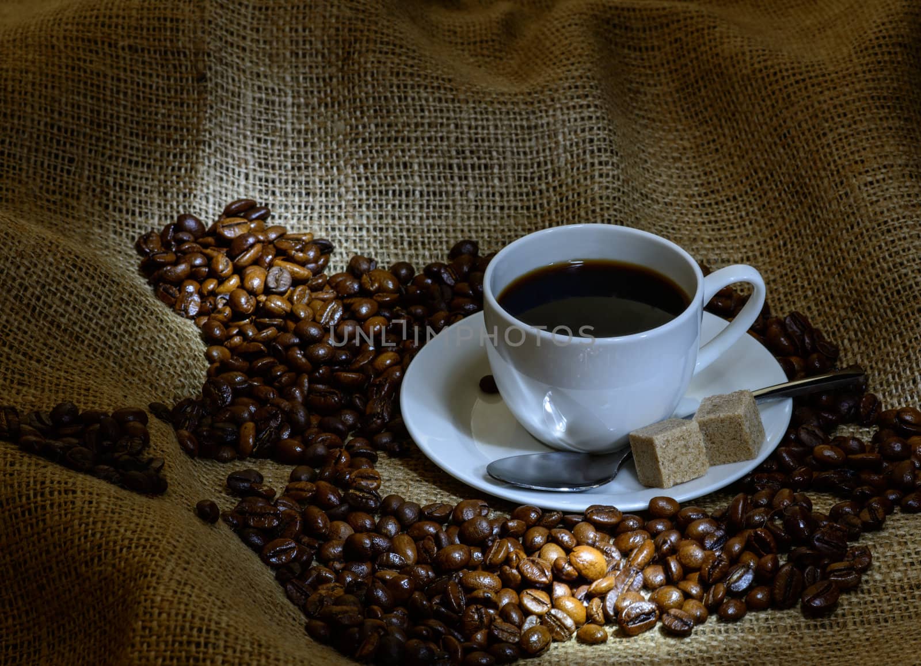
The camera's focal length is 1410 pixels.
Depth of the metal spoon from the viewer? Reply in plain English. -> Looking through the camera, the metal spoon is about 51.7 cm away.
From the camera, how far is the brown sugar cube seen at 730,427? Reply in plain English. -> The brown sugar cube seen at 730,427 is at a depth of 50.7 cm.
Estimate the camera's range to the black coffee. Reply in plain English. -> The camera depth at the black coffee is 53.1 cm.
